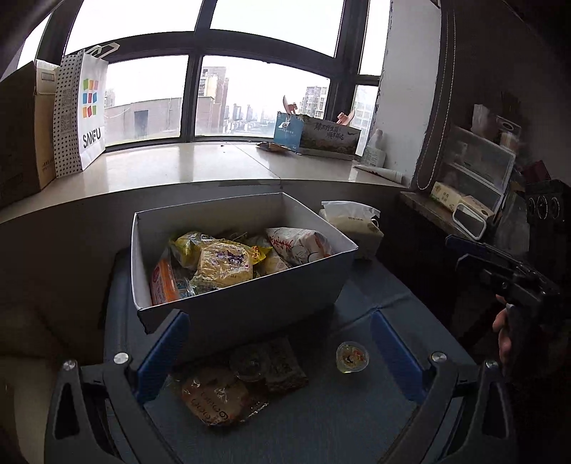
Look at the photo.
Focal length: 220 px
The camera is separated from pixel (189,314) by 192 mm.
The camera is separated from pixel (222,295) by 203 mm.
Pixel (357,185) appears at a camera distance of 588 mm.
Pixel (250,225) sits 422 mm from the camera.
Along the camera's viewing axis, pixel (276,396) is 222 mm out.
